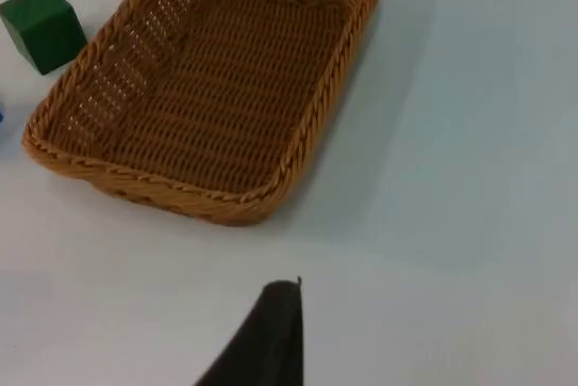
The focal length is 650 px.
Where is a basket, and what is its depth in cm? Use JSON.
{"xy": [193, 108], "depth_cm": 52.6}
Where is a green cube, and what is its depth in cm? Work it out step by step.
Pixel: (40, 22)
Endpoints: (15, 43), (74, 12)
Span in pixels = sqrt((74 - 15)**2 + (43 - 12)**2) = 67 px
Real span ~ 5.4 cm
Depth = focal length * real span / span in pixels = 650 * 5.4 / 67 = 52.4 cm
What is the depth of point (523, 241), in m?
0.447
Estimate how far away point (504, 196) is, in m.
0.471
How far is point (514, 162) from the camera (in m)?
0.491
